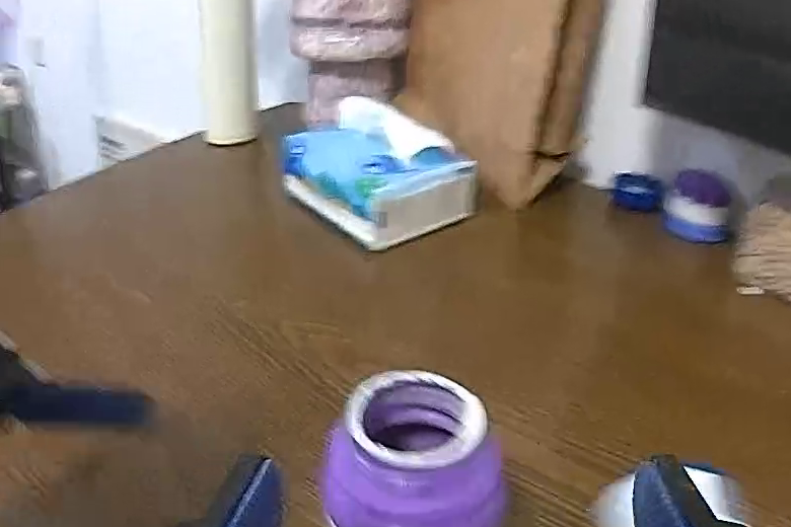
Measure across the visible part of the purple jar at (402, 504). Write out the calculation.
Physical size ≈ 5.9 cm
Edges: (327, 516), (506, 489)
Size in pixels = √((506 - 327)² + (516 - 489)²) = 181 px
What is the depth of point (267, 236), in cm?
47.4
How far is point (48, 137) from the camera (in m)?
1.438
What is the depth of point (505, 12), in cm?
50.0
